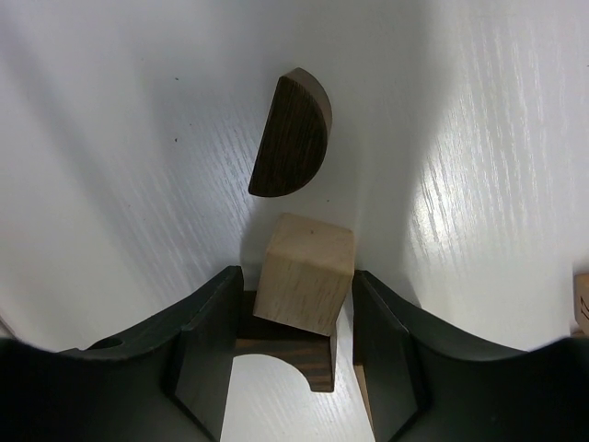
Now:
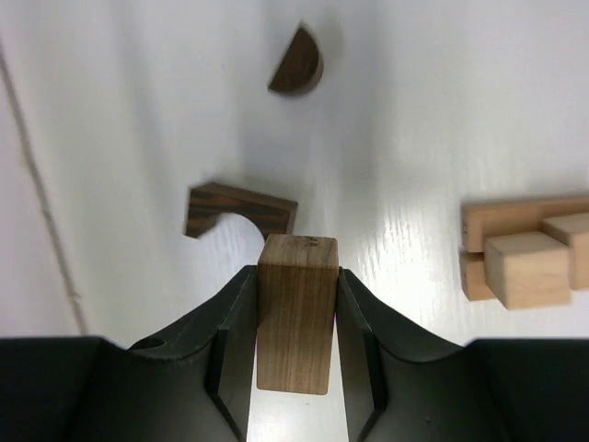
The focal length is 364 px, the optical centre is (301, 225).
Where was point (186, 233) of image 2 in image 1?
hidden
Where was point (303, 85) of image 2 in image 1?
[307, 179]
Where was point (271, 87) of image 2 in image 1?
[254, 191]
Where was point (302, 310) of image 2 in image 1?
moved
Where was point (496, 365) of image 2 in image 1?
on the gripper
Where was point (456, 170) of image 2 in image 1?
[566, 230]
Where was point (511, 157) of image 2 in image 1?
out of view
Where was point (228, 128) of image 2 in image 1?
[207, 221]
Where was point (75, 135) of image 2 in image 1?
[9, 257]
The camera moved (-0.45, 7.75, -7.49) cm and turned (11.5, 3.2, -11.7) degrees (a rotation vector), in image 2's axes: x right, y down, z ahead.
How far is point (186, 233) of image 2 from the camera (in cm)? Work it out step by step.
Match in image 1: hidden, so can't triangulate
Estimated depth ≈ 20.9 cm
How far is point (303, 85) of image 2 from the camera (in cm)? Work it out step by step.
Match in image 1: (307, 179)
Lens distortion: small
Without the rotation = (307, 179) rotated by (-11.5, -3.2, 11.7) degrees = (288, 252)
Disparity in y = 252 - 85 = 167 px
Pixels from centre = 252 - 225 = 27 px
Depth = (focal length · move down - pixels from centre · move ahead) / disparity = (364 · 7.75 - 27 · (-7.49)) / 167 = (2821 - (-202.23)) / 167 = 3023.23 / 167 = 18.1 cm
